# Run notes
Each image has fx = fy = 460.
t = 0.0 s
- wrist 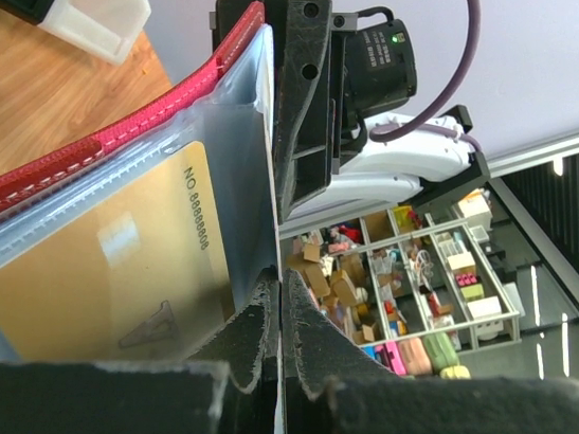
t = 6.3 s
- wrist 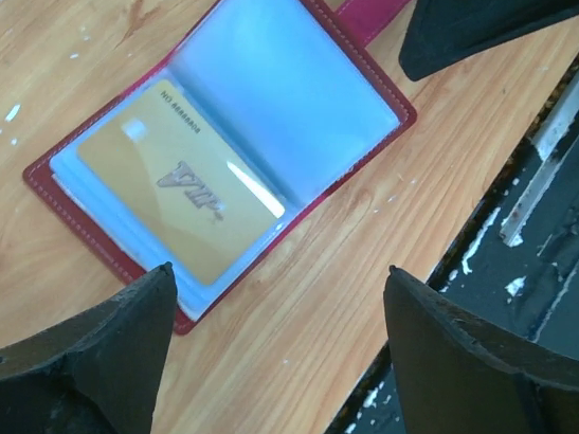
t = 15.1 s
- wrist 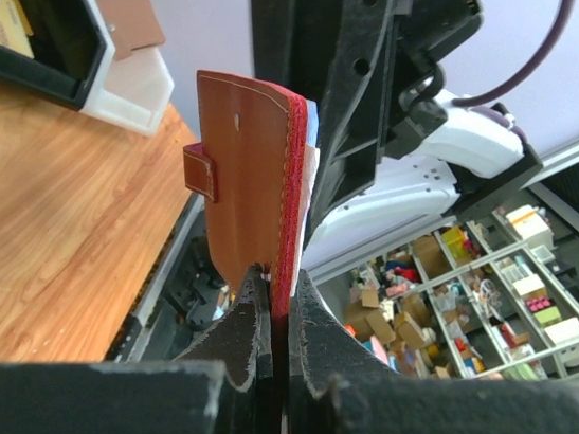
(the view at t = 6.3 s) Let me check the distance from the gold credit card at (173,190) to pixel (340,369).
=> approximately 0.12 m
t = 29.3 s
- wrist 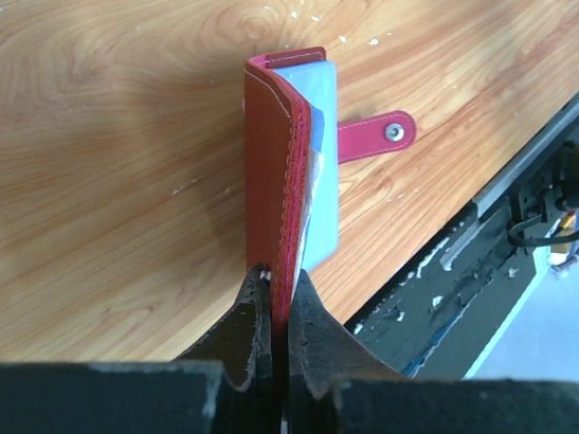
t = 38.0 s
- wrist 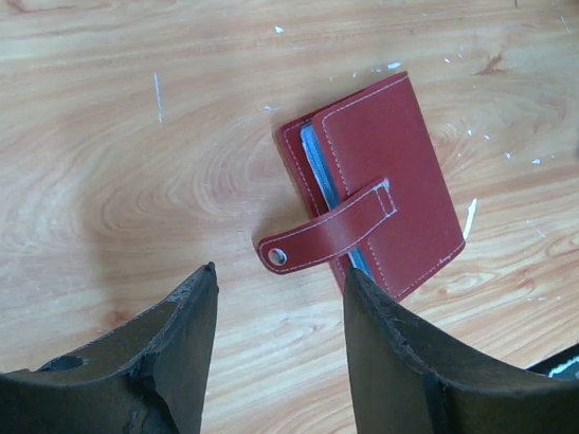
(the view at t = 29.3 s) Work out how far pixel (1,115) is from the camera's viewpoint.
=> approximately 0.15 m
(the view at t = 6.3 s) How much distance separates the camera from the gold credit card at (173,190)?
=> approximately 0.21 m
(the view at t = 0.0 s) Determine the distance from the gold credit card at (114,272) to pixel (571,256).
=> approximately 5.17 m
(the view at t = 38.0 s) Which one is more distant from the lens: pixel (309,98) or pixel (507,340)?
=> pixel (507,340)
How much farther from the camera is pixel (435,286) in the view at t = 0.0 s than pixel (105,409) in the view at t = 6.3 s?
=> 4.57 m
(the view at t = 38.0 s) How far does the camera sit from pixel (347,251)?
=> approximately 0.21 m
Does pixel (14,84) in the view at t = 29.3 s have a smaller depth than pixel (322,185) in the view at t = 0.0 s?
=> yes
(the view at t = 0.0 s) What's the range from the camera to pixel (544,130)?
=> approximately 0.79 m
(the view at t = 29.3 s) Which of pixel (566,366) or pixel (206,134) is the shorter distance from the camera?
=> pixel (206,134)
